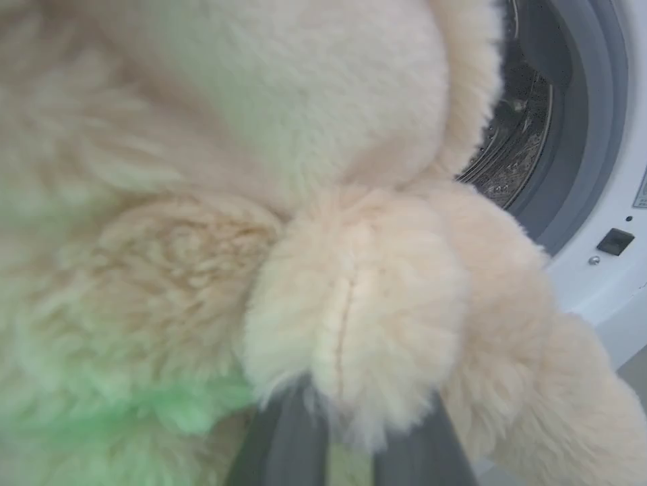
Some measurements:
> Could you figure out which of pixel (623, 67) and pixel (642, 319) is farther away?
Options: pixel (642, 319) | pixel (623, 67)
pixel (642, 319)
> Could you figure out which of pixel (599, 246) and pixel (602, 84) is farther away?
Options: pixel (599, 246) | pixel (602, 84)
pixel (599, 246)
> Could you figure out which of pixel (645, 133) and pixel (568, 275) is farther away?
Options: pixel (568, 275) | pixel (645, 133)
pixel (568, 275)
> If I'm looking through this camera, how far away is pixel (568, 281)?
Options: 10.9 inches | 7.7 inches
10.9 inches
